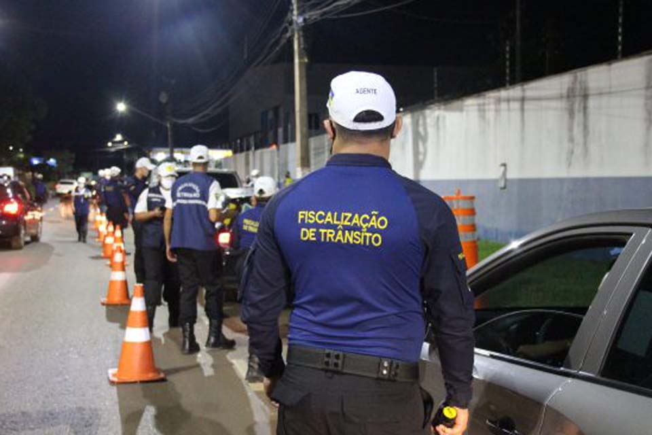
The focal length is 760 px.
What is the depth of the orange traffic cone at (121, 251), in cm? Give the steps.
Edge pixels: (121, 243), (110, 269)
Actual size ≈ 37.8 cm
Apparent size = √((121 - 110)² + (269 - 243)²) = 28 px
Distance = focal length × actual size / apparent size = 760 × 37.8 / 28 = 1026.0 cm
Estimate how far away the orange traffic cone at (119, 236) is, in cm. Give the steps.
Edge pixels: (118, 225), (119, 244)
Actual size ≈ 35.4 cm
Apparent size = √((119 - 118)² + (244 - 225)²) = 19 px
Distance = focal length × actual size / apparent size = 760 × 35.4 / 19 = 1416.0 cm
